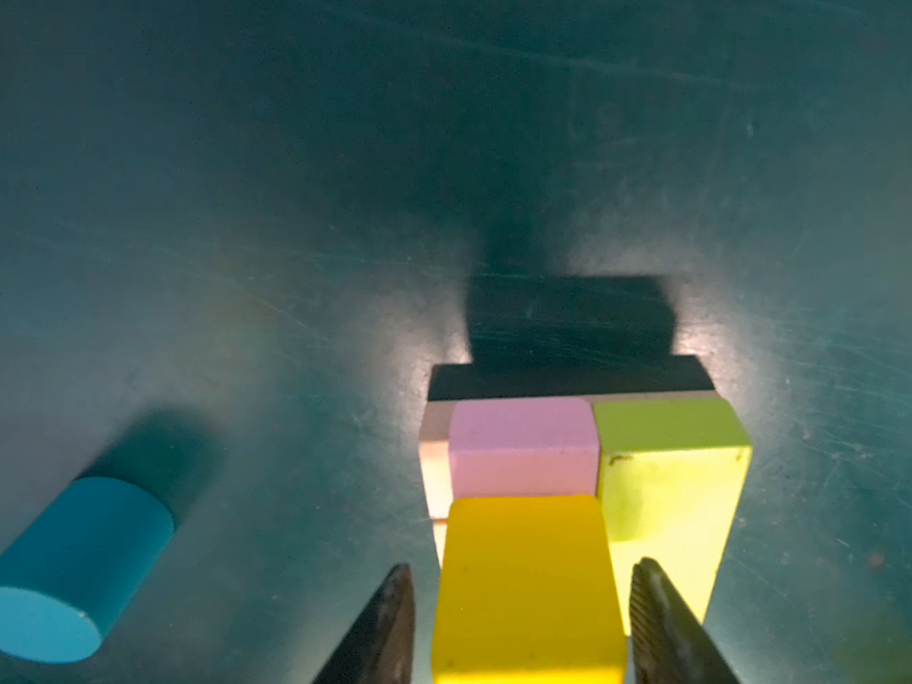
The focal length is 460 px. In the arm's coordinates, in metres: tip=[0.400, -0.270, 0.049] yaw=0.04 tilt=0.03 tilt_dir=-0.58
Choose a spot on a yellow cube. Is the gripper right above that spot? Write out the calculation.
Yellow cube: at (528, 627)
Where the gripper would land: (513, 448)
Offset right in the picture ≈ 0.002 m
Offset up in the picture ≈ 0.013 m, after correcting for the viewing angle (in raw pixels, the point is below the landing spot)
Picture right, in the arm's axes = (cos(yaw), sin(yaw)) = (cos(0.04), sin(0.04)) = (0.999, 0.040)
Picture up, in the arm's axes = (-sin(yaw), cos(yaw)) = (-0.040, 0.999)
Move = offset right * picture right + offset up * picture up = 0.002 * (0.999, 0.040) + 0.013 * (-0.040, 0.999) = (0.001, 0.013) m
New position = tip + move = (0.400, -0.270) + (0.001, 0.013) = (0.401, -0.257) m
Length of the move = sqrt(0.001^2 + 0.013^2) = 0.013 m
Lined up (within 0.02 m)? 0.013 < 0.02, so yes
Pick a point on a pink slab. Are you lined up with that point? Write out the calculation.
Pink slab: at (524, 448)
Where the gripper would land: (513, 448)
Offset right in the picture ≈ 0.002 m
Offset up in the picture ≈ 0.026 m
Picture right, in the arm's axes = (cos(yaw), sin(yaw)) = (cos(0.04), sin(0.04)) = (0.999, 0.040)
Picture up, in the arm's axes = (-sin(yaw), cos(yaw)) = (-0.040, 0.999)
Move = offset right * picture right + offset up * picture up = 0.002 * (0.999, 0.040) + 0.026 * (-0.040, 0.999) = (0.001, 0.026) m
New position = tip + move = (0.400, -0.270) + (0.001, 0.026) = (0.401, -0.244) m
Length of the move = sqrt(0.001^2 + 0.026^2) = 0.026 m
Lined up (within 0.02 m)? 0.026 >= 0.02, so no
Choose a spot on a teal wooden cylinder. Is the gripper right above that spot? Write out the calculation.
Teal wooden cylinder: at (42, 607)
Where the gripper would land: (513, 448)
Offset right in the picture ≈ -0.110 m
Offset up in the picture ≈ -0.016 m
Picture right, in the arm's axes = (cos(yaw), sin(yaw)) = (cos(0.04), sin(0.04)) = (0.999, 0.040)
Picture up, in the arm's axes = (-sin(yaw), cos(yaw)) = (-0.040, 0.999)
Move = offset right * picture right + offset up * picture up = -0.110 * (0.999, 0.040) + (-0.016) * (-0.040, 0.999) = (-0.109, -0.020) m
New position = tip + move = (0.400, -0.270) + (-0.109, -0.020) = (0.291, -0.290) m
Length of the move = sqrt((-0.109)^2 + (-0.020)^2) = 0.111 m
Lined up (within 0.02 m)? 0.111 >= 0.02, so no
